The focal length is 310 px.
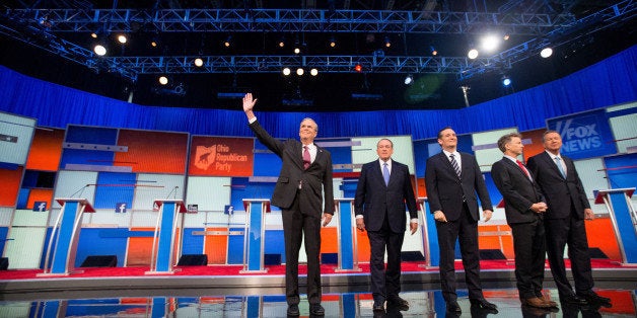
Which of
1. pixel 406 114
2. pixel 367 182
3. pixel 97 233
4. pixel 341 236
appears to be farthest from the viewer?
pixel 406 114

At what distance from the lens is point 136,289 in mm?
4074

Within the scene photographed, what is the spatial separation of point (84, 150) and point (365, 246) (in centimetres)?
718

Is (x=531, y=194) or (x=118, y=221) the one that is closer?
(x=531, y=194)

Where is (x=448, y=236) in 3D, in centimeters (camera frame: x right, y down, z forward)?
(119, 71, 280)

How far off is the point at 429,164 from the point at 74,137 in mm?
8336

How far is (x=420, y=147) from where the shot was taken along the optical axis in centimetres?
843

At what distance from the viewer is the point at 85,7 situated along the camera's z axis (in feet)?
25.0

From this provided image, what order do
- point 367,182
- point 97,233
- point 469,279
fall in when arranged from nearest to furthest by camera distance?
point 469,279 < point 367,182 < point 97,233

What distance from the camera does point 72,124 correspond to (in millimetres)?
7602

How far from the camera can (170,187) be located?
771 centimetres

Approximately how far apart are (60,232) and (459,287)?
584 cm

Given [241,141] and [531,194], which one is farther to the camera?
[241,141]

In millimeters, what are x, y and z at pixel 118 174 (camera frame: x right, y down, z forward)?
(-4892, 384, 7480)

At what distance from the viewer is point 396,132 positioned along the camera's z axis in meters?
9.94

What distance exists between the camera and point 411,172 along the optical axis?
8305 mm

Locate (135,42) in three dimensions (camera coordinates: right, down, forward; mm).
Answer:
(-5598, -3582, 9367)

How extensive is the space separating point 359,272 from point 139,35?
8.39 meters

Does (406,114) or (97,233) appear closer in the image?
(97,233)

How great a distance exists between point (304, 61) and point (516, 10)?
5.78 metres

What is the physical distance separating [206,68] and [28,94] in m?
4.35

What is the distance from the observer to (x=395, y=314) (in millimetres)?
2484

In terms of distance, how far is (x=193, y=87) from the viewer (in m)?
10.6
